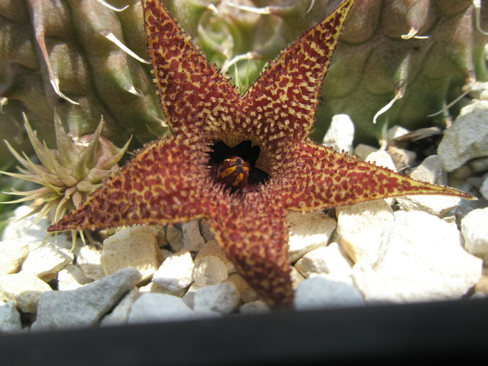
Q: Report the depth value at the white pebble seen at (84, 302). Measure in centimetres. No need to be exact. Answer in a sentence.
A: In this image, the depth of the white pebble seen at (84, 302) is roughly 5 centimetres.
Q: Need depth of the mottled red and yellow petal seen at (343, 180) from the camera. Measure in centimetres. No need to be exact. Answer in a sentence.
A: Seen from the camera, the mottled red and yellow petal seen at (343, 180) lies at a depth of 5 centimetres.
Q: The spot at (5, 127) — depth? Measure in centimetres. No need to be exact. Answer in a sentence.
A: The photo places the spot at (5, 127) at a depth of 6 centimetres.
Q: How far does the camera sit from the yellow corona lobe seen at (234, 172)? Measure in centimetres. No need to be exact. Answer in a sentence.
A: As far as I can tell, the yellow corona lobe seen at (234, 172) is 5 centimetres from the camera.
Q: Find the depth of the dark flower center. Measure in centimetres. No need to be exact. Answer in a sentence.
A: The distance from the camera to the dark flower center is 5 centimetres.
Q: Let me know the depth of the spot at (229, 174). Measure in centimetres. No need to be exact. Answer in a sentence.
A: From the viewpoint of this photo, the spot at (229, 174) is 5 centimetres away.
Q: How much distance separates the camera from the spot at (165, 24)? Measure in centimetres. No need to be exact. Answer in a sentence.
A: The spot at (165, 24) lies at roughly 5 centimetres from the camera.
Q: What is the distance between the camera and the spot at (176, 199)? Measure in centimetres. No need to be exact. Answer in a sentence.
A: The spot at (176, 199) appears at a camera distance of 5 centimetres.
